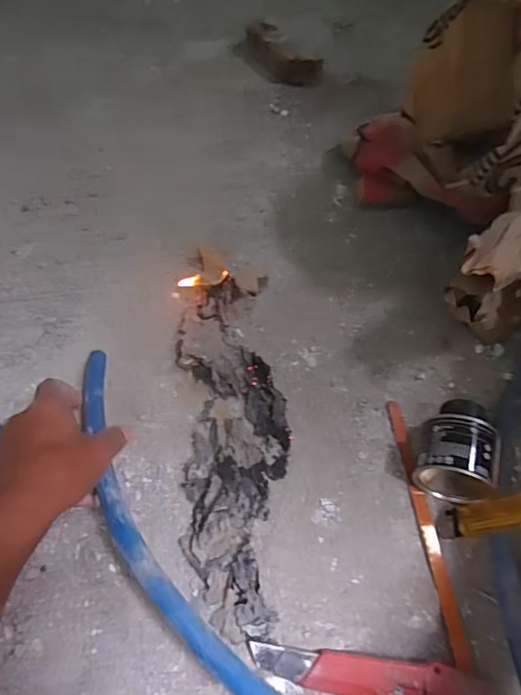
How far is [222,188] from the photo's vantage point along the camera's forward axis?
2.203 ft

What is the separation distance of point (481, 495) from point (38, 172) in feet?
2.21

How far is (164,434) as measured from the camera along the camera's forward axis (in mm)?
475

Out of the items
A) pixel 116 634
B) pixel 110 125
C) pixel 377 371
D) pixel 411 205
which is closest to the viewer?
pixel 116 634

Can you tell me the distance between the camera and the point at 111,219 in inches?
24.83

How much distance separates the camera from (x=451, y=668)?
36.1cm

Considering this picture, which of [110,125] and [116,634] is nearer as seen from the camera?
[116,634]

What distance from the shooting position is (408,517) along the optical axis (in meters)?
0.44

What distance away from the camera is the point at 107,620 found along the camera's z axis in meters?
0.38

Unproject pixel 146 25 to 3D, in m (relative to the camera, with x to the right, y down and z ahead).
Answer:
(-0.218, -0.615, 0.940)

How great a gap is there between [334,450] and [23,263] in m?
0.42

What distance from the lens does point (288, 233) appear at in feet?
2.09

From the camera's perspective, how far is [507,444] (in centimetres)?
47.0

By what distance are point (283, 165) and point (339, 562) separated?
53.2cm

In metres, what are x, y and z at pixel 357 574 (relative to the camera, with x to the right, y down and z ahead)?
(0.081, 0.188, 0.408)

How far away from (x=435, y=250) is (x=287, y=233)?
18.5 centimetres

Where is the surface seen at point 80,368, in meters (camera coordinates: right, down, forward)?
(-0.186, 0.022, 0.507)

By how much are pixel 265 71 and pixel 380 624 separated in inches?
32.83

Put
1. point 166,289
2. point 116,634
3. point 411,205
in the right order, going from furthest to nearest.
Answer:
1. point 411,205
2. point 166,289
3. point 116,634

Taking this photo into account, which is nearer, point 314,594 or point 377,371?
point 314,594

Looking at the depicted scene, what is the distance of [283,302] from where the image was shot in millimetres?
569

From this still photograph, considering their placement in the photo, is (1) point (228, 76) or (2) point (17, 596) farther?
(1) point (228, 76)

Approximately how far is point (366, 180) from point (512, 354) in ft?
0.94
